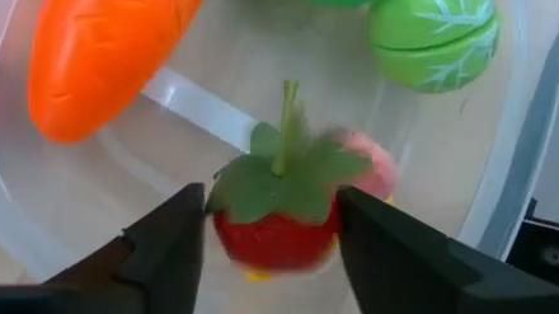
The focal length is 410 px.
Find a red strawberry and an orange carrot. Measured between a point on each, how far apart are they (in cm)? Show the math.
Red strawberry: pixel (276, 239), depth ~ 9.3 cm
Orange carrot: pixel (118, 12), depth ~ 9.9 cm
Difference in the image plane ~ 6.5 cm
Depth difference = 9.9 - 9.3 = 0.6 cm
Straight-line distance = sqrt(difference in the image plane**2 + depth difference**2) = sqrt(6.5**2 + 0.6**2) = 6.5 cm
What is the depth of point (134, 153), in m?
0.142
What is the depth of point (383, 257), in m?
0.080
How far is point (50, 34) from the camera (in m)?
0.094
